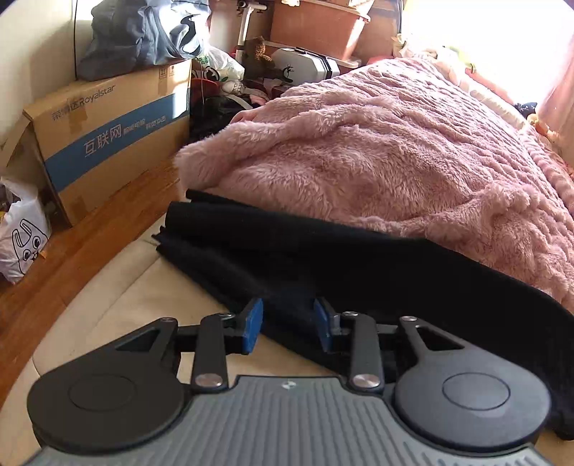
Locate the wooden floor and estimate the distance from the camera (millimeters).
(90, 244), 671 millimeters

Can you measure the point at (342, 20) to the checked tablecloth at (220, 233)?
No checked tablecloth visible

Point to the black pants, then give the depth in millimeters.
(323, 258), 237 millimeters

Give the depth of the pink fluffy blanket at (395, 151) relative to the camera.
297 millimeters

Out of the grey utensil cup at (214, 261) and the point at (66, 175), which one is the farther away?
Grey utensil cup not visible

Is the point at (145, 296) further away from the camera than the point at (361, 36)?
No

